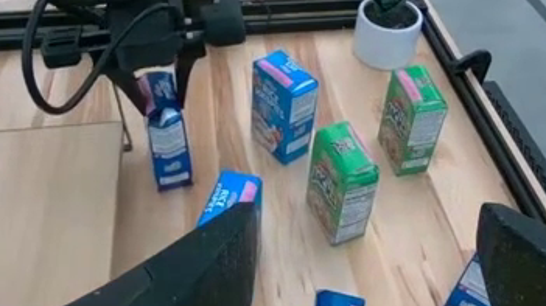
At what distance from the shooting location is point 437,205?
0.609 metres

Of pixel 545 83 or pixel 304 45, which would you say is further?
pixel 545 83

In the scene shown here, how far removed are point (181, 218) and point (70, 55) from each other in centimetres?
22.2

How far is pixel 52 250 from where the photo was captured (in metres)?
0.523

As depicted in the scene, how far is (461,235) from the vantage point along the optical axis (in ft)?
1.908

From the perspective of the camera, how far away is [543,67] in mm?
2262

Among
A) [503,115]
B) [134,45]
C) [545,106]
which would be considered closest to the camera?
[134,45]

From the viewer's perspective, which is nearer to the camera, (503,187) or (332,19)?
(503,187)

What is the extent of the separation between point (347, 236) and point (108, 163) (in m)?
0.285

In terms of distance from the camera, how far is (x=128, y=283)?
0.234 ft

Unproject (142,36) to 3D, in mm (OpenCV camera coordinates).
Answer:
(-110, -100, 442)

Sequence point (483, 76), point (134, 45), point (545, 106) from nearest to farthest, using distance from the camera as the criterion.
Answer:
point (134, 45)
point (483, 76)
point (545, 106)

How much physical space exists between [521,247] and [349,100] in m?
0.666

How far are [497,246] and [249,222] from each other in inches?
1.85

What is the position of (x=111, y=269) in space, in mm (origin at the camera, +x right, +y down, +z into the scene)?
(-155, 113, 510)

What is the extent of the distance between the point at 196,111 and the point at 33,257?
288 millimetres

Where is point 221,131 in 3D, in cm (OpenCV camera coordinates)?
(-6.7, -3.0, 69.5)

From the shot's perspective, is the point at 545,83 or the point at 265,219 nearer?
the point at 265,219

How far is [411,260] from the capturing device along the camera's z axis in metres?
0.561

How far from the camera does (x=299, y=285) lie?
1.781ft

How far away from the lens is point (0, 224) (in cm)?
54.3

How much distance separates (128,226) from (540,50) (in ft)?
7.811

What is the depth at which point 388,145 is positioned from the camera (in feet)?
2.138
